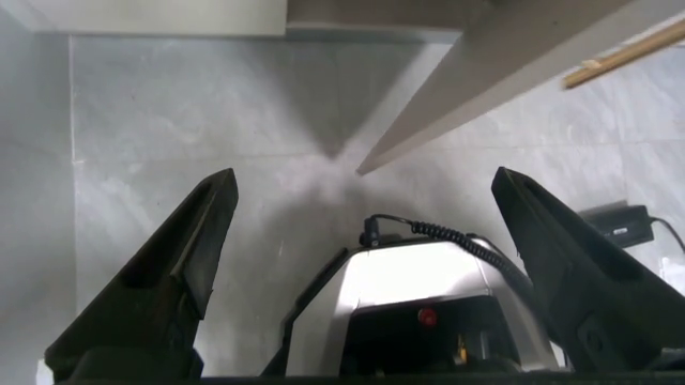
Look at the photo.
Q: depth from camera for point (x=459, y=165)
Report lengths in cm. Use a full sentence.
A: Along the camera's viewing axis, point (x=459, y=165) is 85.2 cm out.
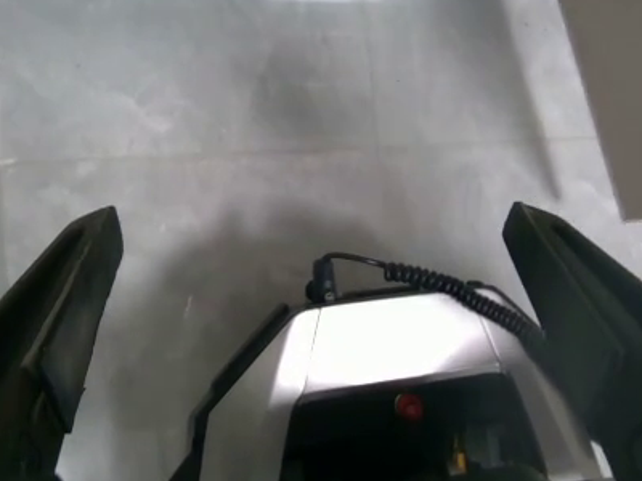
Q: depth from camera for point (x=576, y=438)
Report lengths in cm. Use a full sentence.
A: Along the camera's viewing axis, point (x=576, y=438) is 60.9 cm out.
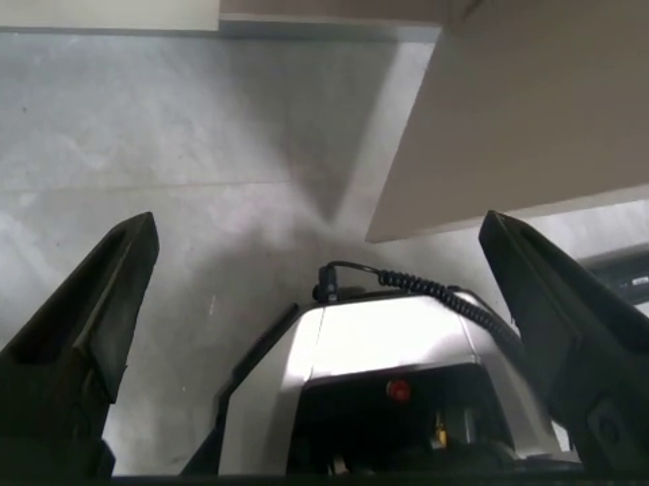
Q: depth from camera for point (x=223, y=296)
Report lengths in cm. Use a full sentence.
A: Along the camera's viewing axis, point (x=223, y=296) is 76.0 cm out.
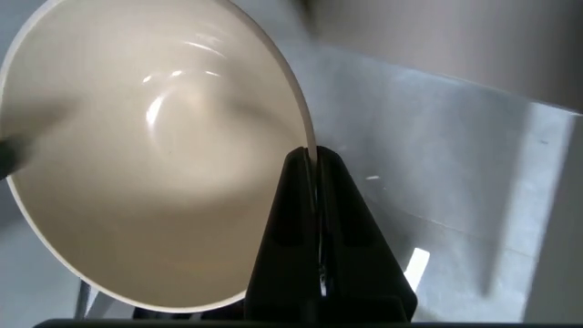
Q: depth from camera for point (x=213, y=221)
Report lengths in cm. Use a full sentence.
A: Along the camera's viewing axis, point (x=213, y=221) is 18.7 cm out.
